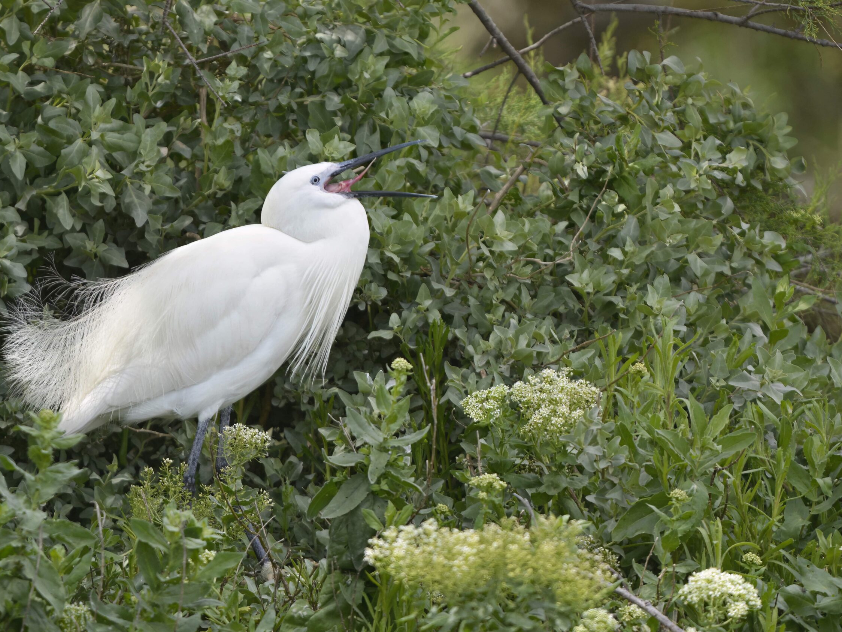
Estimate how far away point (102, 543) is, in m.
11.440
